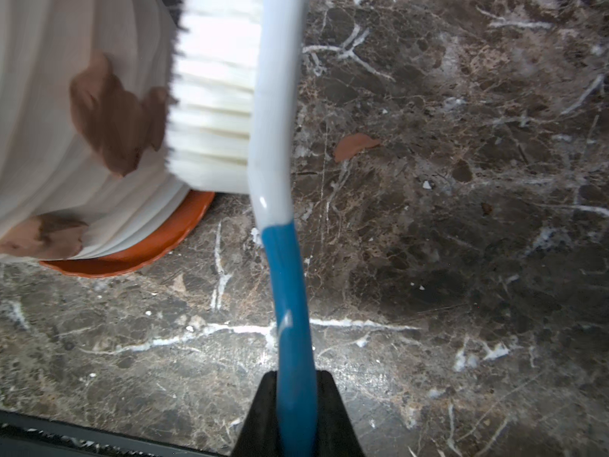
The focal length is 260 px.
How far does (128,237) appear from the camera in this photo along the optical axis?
0.17m

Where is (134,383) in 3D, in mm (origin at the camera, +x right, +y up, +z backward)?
(-149, -126, -214)

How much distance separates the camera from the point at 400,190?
219 millimetres

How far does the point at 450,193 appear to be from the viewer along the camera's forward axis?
218mm

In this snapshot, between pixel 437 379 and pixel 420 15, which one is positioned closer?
pixel 437 379

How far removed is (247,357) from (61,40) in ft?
0.69

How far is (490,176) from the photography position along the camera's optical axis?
21.8 centimetres

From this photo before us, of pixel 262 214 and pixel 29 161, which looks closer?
pixel 262 214

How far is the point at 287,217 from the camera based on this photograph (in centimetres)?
6.8

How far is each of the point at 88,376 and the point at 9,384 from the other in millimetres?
76

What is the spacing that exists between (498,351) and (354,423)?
12.6 centimetres

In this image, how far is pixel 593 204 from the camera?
0.21 metres

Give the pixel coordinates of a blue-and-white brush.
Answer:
[287, 277]

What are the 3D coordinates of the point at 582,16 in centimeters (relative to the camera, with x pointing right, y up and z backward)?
(22.7, 16.1, -22.4)

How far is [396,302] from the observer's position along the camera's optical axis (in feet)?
0.70

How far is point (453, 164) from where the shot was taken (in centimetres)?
21.9

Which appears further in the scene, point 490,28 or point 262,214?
point 490,28

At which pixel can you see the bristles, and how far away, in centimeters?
(212,98), 6.6 centimeters

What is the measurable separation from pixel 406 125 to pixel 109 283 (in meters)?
0.29
